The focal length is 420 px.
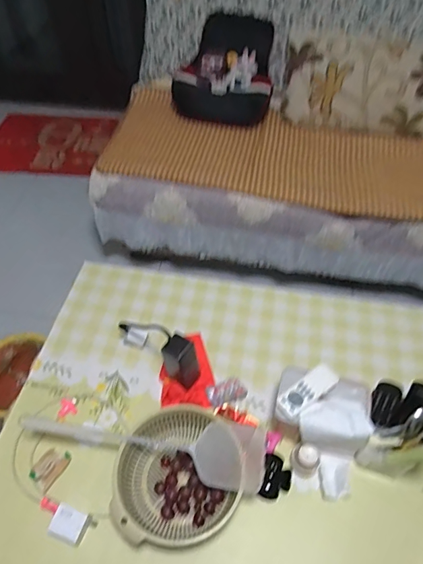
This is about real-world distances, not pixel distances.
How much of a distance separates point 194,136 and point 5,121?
4.646 ft

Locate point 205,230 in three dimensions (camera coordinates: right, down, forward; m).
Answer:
(-0.020, -0.182, 1.479)

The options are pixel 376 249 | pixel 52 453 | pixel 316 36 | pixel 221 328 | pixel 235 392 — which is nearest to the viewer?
pixel 52 453

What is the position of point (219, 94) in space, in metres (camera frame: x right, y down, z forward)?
(0.033, -0.737, 1.648)

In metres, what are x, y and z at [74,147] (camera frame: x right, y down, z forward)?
(-0.766, -0.755, 2.344)

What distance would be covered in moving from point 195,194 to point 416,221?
0.74 metres

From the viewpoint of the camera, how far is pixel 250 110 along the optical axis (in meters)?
1.65

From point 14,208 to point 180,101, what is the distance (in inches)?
35.18

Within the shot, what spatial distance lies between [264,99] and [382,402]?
4.139 ft

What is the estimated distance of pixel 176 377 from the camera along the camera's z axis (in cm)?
87.4

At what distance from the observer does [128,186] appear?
4.728 ft

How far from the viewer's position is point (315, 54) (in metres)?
1.58

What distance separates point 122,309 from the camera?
1.04 m

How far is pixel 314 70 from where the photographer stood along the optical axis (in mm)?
1592

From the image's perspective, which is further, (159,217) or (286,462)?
(159,217)

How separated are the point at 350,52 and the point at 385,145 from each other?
1.240ft

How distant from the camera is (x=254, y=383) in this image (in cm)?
90.5

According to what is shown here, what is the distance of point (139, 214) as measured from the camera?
4.837 feet

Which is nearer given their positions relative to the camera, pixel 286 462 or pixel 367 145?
pixel 286 462

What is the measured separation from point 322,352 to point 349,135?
1036 mm

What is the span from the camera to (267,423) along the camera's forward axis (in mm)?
848

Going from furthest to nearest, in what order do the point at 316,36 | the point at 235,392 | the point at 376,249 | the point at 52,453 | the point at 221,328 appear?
the point at 316,36, the point at 376,249, the point at 221,328, the point at 235,392, the point at 52,453
